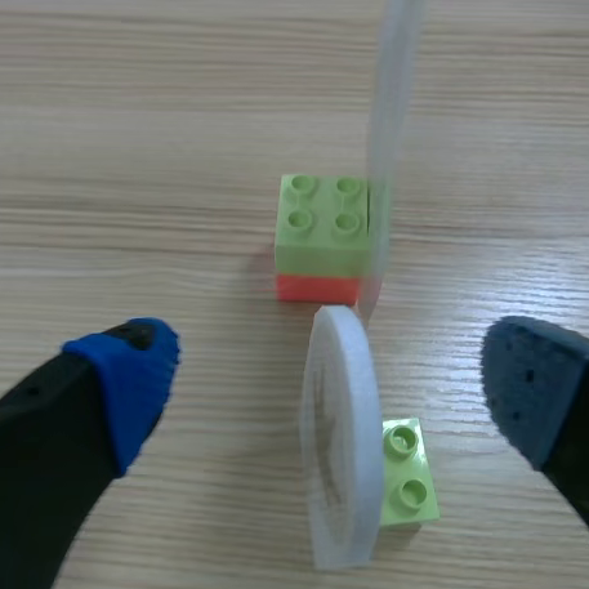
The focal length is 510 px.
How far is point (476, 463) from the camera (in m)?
0.18
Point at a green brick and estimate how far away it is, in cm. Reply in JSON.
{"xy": [409, 476], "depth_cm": 15.4}
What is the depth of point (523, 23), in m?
0.29
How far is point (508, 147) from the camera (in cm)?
24.4
